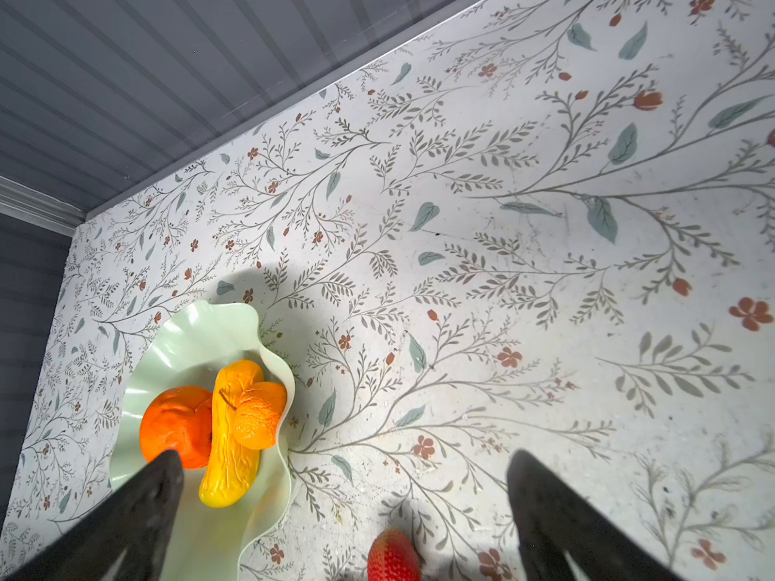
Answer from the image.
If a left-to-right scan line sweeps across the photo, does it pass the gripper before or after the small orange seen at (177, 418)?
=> After
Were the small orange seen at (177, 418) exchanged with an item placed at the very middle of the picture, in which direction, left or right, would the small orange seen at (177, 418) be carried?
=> Right
